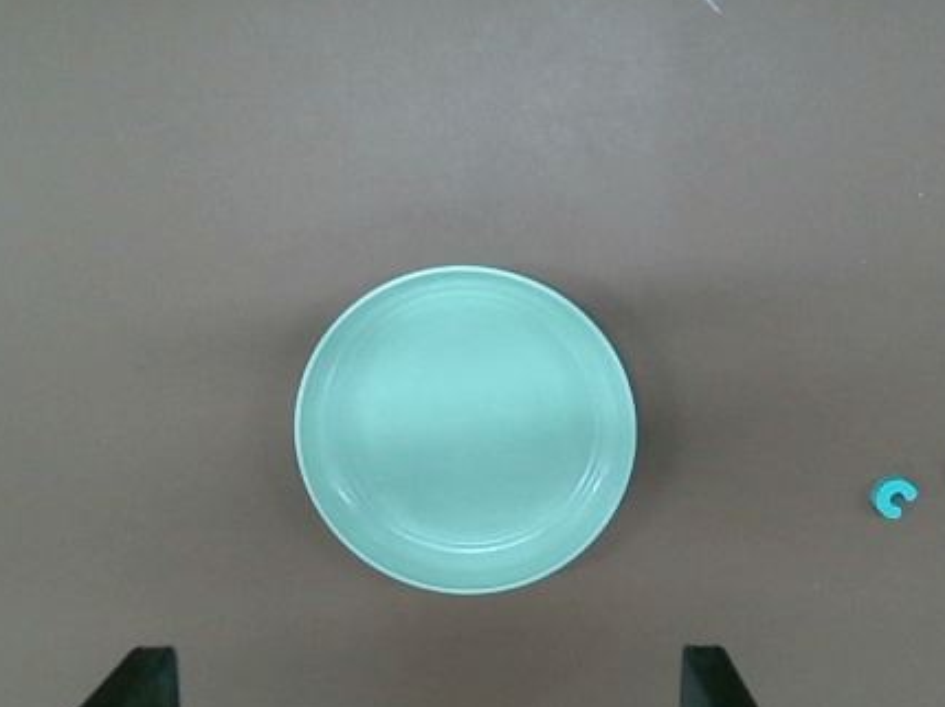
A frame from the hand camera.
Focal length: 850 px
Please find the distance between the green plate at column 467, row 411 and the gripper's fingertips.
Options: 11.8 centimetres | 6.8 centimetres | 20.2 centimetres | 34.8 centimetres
34.8 centimetres
